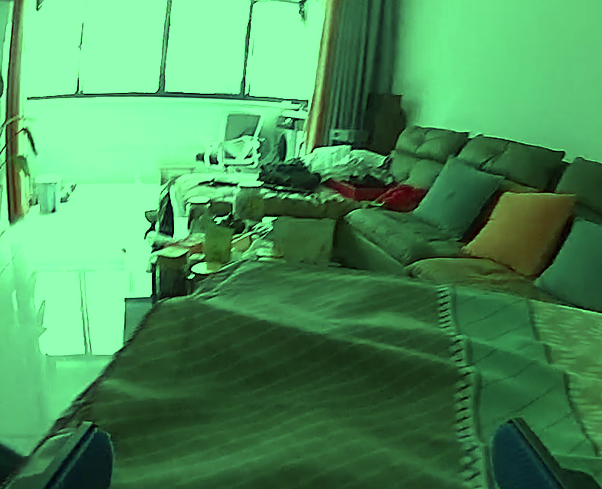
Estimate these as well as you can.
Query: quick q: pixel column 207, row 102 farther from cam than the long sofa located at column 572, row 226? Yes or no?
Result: yes
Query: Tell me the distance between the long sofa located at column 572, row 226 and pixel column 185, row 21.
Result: 420 cm
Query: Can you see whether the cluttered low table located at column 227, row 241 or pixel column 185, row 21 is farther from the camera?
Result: pixel column 185, row 21
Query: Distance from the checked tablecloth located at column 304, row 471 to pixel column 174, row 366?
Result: 11 cm
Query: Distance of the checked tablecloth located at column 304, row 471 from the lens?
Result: 21 cm
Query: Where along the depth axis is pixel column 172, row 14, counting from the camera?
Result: 432 cm
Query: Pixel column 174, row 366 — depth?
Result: 28 cm
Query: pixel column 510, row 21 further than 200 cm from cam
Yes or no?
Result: yes
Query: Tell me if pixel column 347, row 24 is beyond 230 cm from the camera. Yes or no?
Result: yes
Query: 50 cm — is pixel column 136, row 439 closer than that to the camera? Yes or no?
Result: yes
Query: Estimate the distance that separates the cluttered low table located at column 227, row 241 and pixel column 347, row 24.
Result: 293 cm
